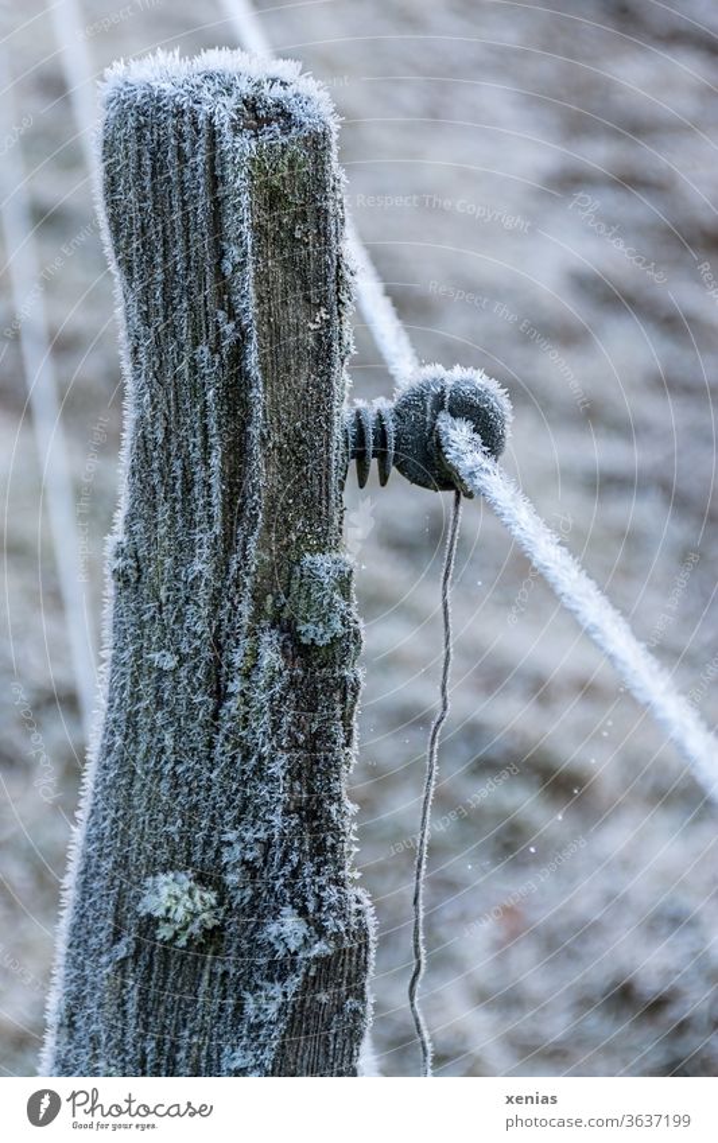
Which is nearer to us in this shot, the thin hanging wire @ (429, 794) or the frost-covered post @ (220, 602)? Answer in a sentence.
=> When the thin hanging wire @ (429, 794) and the frost-covered post @ (220, 602) are compared by distance to the camera, the closer is the frost-covered post.
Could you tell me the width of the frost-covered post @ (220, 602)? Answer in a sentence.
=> A gripper closing on the frost-covered post @ (220, 602) needs an opening of about 9.0 cm.
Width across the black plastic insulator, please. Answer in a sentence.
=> Side to side, the width of the black plastic insulator is about 4.6 cm.
